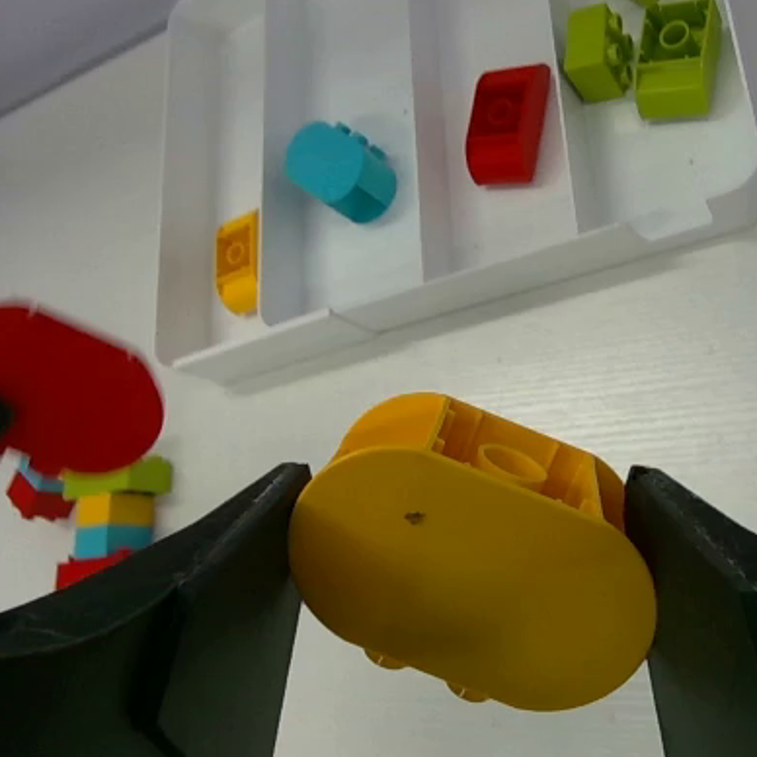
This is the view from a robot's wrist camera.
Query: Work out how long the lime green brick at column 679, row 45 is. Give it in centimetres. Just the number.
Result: 5.1
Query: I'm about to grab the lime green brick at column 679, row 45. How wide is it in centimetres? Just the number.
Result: 3.4
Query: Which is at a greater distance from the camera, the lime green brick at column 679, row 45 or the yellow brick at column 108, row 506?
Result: yellow brick
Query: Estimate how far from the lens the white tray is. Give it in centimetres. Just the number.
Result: 47.4
